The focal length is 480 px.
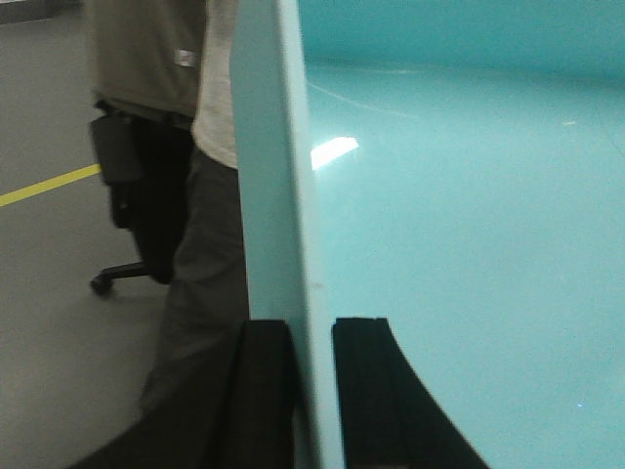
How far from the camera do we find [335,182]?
206mm

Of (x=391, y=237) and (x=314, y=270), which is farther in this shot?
(x=391, y=237)

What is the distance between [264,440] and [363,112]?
167 mm

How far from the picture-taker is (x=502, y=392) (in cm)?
20.5

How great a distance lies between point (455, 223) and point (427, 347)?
0.06m

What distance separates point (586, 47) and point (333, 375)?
23.8 centimetres

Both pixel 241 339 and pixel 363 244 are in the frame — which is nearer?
pixel 241 339

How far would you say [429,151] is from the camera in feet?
0.73

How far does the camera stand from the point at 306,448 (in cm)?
10.0

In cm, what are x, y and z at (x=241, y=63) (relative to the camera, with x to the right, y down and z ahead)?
(-2.0, -5.0, 16.0)

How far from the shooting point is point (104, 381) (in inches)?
50.63

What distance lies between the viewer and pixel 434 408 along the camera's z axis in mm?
78

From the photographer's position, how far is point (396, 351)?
0.303 feet

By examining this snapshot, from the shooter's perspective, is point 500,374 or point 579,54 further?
point 579,54

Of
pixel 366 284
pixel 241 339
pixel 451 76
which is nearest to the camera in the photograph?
pixel 241 339

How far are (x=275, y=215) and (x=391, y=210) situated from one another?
103mm

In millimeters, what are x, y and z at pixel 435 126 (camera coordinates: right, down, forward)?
(62, -41, 226)

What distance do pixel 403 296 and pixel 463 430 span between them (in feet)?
0.19

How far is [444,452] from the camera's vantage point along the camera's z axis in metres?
0.07

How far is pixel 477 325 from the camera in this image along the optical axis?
209mm

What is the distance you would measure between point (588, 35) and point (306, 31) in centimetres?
14.8

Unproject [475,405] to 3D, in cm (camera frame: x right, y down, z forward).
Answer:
(7.1, 7.8, 20.0)

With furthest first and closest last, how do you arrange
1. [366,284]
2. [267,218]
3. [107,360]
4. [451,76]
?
1. [107,360]
2. [451,76]
3. [366,284]
4. [267,218]
